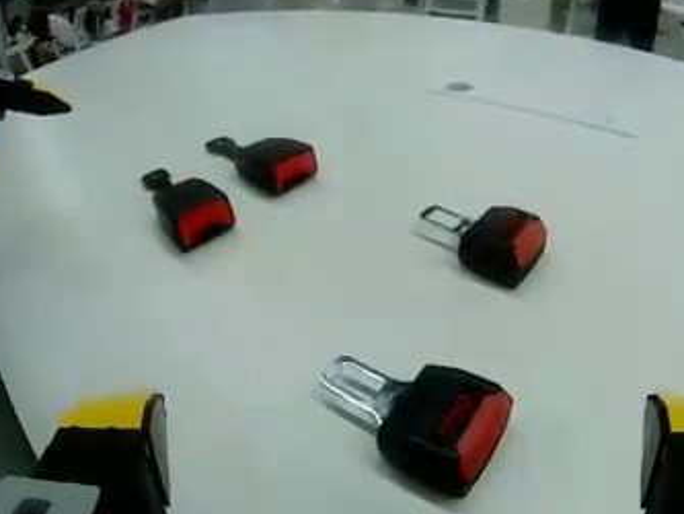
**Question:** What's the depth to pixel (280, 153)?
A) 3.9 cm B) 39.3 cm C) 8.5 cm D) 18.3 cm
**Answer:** B

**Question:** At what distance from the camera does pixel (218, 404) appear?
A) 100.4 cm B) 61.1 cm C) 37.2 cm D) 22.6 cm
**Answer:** D

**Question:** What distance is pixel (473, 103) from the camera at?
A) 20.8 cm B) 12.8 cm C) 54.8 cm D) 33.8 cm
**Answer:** C

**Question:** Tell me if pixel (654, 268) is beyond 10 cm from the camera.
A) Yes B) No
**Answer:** A

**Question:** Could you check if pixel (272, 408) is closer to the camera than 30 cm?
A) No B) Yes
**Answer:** B

